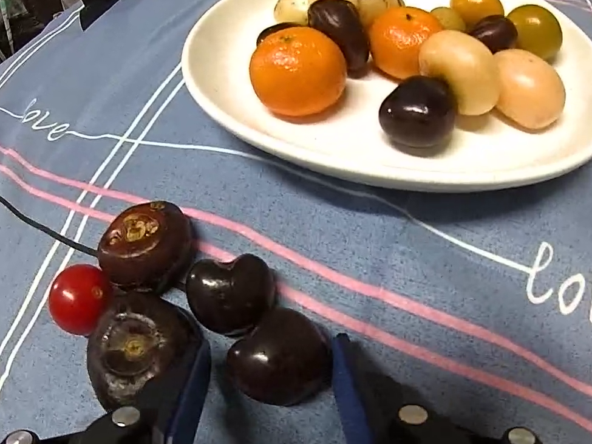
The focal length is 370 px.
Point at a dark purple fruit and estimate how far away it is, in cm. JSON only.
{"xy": [280, 364], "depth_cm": 10.9}
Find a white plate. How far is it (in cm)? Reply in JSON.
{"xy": [486, 153], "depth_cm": 14.5}
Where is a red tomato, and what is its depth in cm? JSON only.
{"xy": [81, 290], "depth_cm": 13.7}
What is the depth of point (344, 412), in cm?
9.4
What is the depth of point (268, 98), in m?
0.164
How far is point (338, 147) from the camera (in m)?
0.163
